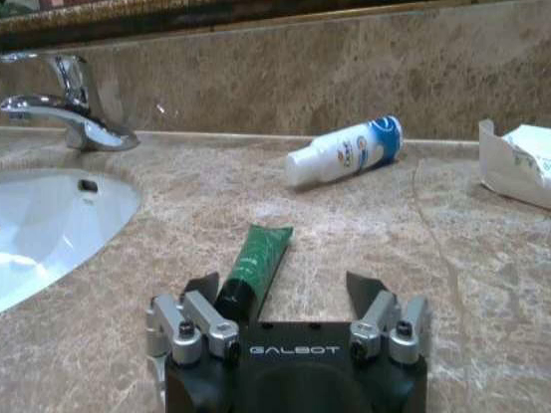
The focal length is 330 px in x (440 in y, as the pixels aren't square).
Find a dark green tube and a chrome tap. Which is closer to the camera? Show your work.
Dark green tube: at (255, 260), depth ≈ 21.8 cm
Chrome tap: at (64, 114), depth ≈ 49.3 cm
Compare the depths: 21.8 < 49.3
Closer: dark green tube
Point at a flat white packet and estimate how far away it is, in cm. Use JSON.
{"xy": [537, 168], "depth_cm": 26.3}
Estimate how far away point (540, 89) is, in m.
0.360
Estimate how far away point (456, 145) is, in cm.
39.6
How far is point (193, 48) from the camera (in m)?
0.519
